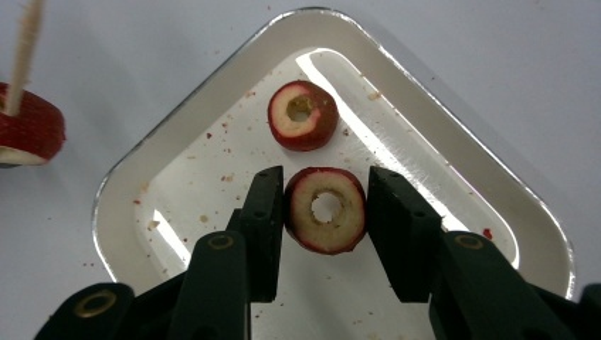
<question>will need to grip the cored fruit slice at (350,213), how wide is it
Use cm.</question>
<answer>2.1 cm</answer>
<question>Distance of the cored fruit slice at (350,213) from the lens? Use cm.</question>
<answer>8.3 cm</answer>
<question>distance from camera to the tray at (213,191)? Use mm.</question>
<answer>145 mm</answer>
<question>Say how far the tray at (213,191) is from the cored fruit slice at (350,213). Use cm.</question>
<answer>8.3 cm</answer>
